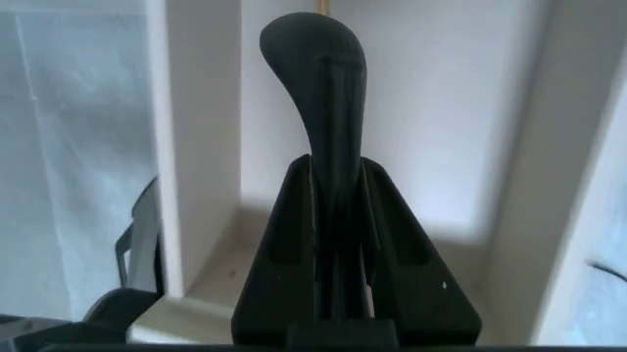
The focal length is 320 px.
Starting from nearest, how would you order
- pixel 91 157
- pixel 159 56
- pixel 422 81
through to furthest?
pixel 159 56, pixel 422 81, pixel 91 157

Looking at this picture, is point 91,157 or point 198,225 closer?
point 198,225

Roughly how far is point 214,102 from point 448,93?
10.76 inches

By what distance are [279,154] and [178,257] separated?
175mm

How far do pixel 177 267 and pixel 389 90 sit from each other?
12.54 inches

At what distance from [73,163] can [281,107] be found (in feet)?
3.179

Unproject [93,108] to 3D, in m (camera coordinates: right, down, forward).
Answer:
(-0.671, -0.209, 0.967)

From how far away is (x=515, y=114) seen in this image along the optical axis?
13.90 inches

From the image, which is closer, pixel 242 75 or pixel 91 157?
pixel 242 75

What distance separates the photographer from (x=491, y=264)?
0.381m

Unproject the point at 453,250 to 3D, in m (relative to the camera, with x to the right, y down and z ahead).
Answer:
(0.189, 0.101, 0.425)

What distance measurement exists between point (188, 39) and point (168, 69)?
0.041m

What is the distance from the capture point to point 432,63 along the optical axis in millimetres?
372

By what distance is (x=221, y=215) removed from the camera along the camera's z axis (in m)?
0.407

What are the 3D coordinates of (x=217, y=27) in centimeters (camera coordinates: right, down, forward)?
(-10.3, -16.1, 34.3)

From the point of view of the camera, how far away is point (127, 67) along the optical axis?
91.2 cm

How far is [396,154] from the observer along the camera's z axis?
1.340 feet

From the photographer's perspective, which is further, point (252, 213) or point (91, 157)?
point (91, 157)

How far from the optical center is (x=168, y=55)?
0.927 ft

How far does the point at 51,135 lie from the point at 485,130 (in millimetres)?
1241

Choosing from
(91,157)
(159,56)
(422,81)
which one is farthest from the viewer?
(91,157)

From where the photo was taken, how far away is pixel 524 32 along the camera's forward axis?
33.9 cm

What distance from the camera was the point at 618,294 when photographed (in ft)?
2.321
